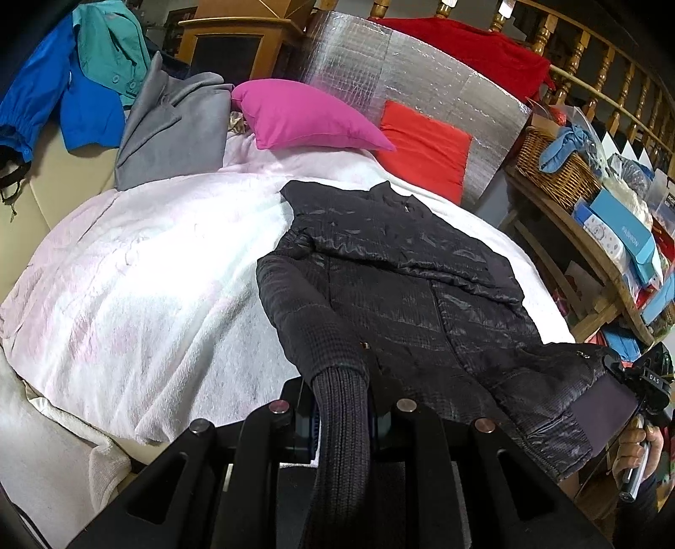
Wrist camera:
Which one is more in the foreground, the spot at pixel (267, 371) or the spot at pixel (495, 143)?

spot at pixel (267, 371)

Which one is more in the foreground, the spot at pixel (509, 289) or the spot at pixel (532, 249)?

spot at pixel (509, 289)

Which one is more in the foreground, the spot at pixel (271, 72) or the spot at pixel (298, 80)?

spot at pixel (271, 72)

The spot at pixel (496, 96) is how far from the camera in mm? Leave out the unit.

685

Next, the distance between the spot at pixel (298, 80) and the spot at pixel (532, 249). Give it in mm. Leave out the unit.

1245

